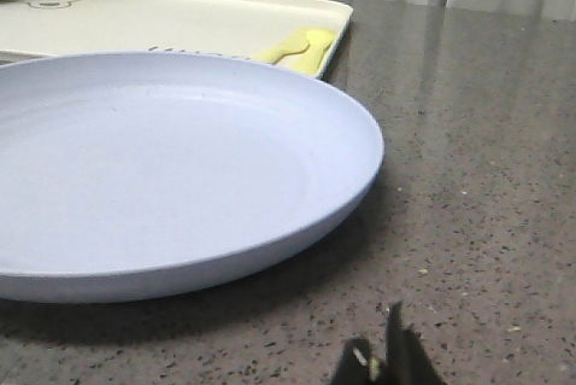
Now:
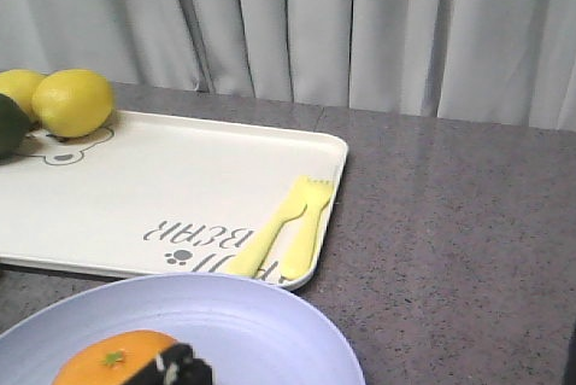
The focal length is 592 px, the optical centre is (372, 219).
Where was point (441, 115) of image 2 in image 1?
[450, 5]
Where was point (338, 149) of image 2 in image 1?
[342, 13]
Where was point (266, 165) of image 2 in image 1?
[266, 21]
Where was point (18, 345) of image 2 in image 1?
out of view
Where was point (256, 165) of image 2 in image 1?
[254, 21]
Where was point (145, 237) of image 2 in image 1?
hidden
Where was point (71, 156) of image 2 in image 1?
[58, 4]
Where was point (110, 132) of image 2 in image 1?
out of view
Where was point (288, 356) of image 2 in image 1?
[290, 131]
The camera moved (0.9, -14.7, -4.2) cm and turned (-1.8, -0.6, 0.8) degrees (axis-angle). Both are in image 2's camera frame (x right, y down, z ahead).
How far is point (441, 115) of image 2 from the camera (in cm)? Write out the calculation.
Same point in image 1: (450, 5)
Lens distortion: small
Corrected for the turn = (450, 5) rotated by (1.8, 0.6, -0.8) degrees = (454, -18)
Shift in y = -18 - 115 = -133 px
Pixels from centre = -18 - 219 = -237 px
Depth = (focal length * move down - pixels from centre * move ahead) / shift = (592 * (-14.7) - (-237) * (-4.2)) / (-133) = (-8702.4 - 995.4) / (-133) = -9697.8 / (-133) = 72.9 cm
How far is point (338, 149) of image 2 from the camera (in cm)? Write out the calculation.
Same point in image 1: (342, 13)
Lens distortion: small
Corrected for the turn = (342, 13) rotated by (1.8, 0.6, -0.8) degrees = (345, -8)
Shift in y = -8 - 149 = -157 px
Pixels from centre = -8 - 219 = -227 px
Depth = (focal length * move down - pixels from centre * move ahead) / shift = (592 * (-14.7) - (-227) * (-4.2)) / (-157) = (-8702.4 - 953.4) / (-157) = -9655.8 / (-157) = 61.5 cm
